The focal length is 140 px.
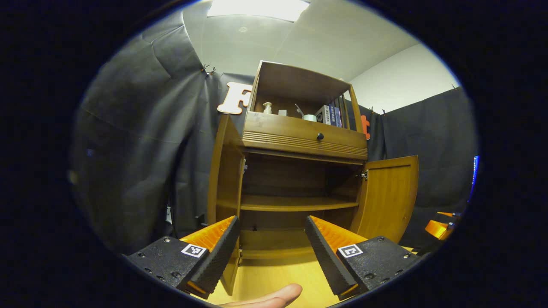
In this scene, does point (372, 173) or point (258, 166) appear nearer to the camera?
point (372, 173)

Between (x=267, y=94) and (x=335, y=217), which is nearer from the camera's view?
(x=335, y=217)

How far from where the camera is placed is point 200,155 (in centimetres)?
74.4

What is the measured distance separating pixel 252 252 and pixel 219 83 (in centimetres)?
117.9

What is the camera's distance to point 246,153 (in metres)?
0.456

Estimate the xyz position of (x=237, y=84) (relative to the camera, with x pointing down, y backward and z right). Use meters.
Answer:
(-0.593, -0.840, -0.261)

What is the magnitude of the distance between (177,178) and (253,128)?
1.810 feet

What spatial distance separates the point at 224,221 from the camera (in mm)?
124

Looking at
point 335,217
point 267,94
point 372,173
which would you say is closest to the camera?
point 372,173

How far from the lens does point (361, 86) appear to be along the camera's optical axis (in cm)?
144.6

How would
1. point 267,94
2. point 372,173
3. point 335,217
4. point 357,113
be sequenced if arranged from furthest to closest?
point 267,94
point 335,217
point 357,113
point 372,173

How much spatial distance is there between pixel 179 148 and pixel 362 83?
7.514 ft

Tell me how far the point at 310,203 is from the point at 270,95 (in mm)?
781

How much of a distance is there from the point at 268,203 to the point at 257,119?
0.361 metres

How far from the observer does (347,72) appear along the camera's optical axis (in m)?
1.541

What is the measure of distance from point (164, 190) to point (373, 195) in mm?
923

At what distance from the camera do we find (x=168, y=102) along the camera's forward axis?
476 mm

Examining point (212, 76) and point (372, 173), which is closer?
point (372, 173)

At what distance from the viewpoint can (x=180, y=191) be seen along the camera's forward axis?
0.624m

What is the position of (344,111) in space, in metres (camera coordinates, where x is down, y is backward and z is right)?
(-0.303, -0.704, 0.429)

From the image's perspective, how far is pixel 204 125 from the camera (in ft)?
2.520

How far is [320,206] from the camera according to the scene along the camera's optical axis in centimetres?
48.0

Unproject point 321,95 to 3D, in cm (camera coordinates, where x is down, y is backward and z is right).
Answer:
(-45.8, -78.4, 31.9)
